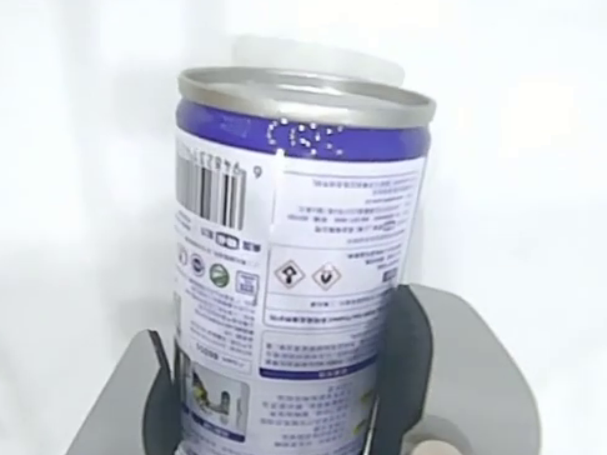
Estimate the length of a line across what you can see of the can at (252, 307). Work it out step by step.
Physical size ≈ 3.7 cm
Edge pixels: (174, 301), (383, 319)
Size in pixels = √((383 - 174)² + (319 - 301)²) = 210 px
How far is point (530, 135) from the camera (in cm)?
13.1
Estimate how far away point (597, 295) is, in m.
0.148
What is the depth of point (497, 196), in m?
0.138
